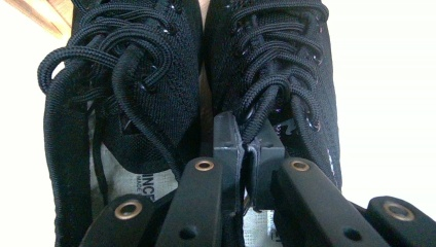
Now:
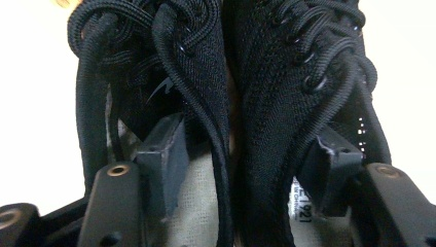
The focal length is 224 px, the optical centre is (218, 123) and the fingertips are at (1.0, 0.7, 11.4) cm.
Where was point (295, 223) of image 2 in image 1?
[272, 242]
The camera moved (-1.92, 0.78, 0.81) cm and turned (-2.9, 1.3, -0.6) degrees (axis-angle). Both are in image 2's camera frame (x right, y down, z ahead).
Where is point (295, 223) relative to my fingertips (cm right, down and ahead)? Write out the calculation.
Match in image 1: (272, 242)
Lens distortion: small
Corrected for the turn = (272, 242) rotated by (2.9, -1.3, 0.6) degrees = (264, 228)
Disparity in x = 264 - 295 = -31 px
Pixels from centre = 264 - 218 = 46 px
Depth = (focal length * move right - pixels from centre * move ahead) / disparity = (224 * (-1.92) - 46 * 0.81) / (-31) = (-430.08 - 37.26) / (-31) = -467.34 / (-31) = 15.1 cm
Right of the camera = (x - centre x) * depth / focal length = (295 - 218) * 15.1 / 224 = 5.2 cm
Down from the camera = (y - centre y) * depth / focal length = (223 - 123) * 15.1 / 224 = 6.7 cm
From the fingertips = (right, down, depth) - fingertips = (5.2, 6.7, 15.1) - (1.0, 0.7, 11.4) = (4.2, 6.0, 3.7) cm
Would the fingertips close on that exact spot? no
